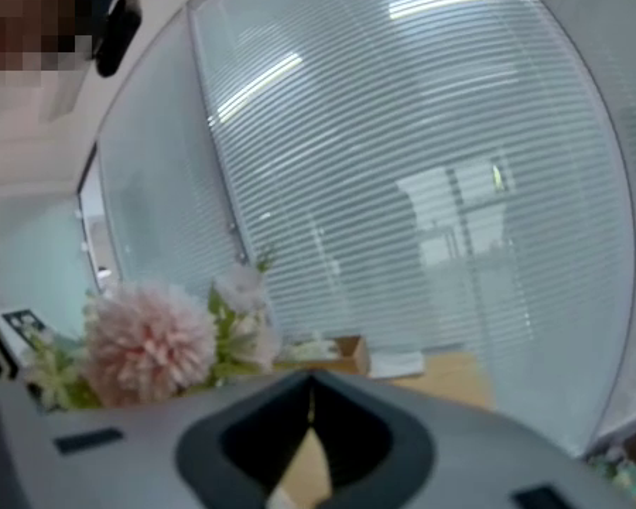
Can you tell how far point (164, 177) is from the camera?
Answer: 73.2 centimeters.
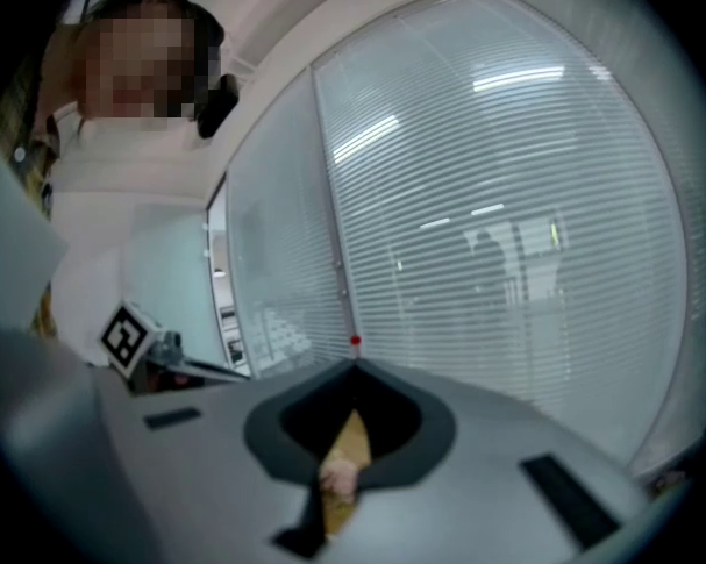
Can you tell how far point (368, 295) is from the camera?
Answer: 54.8 centimeters.
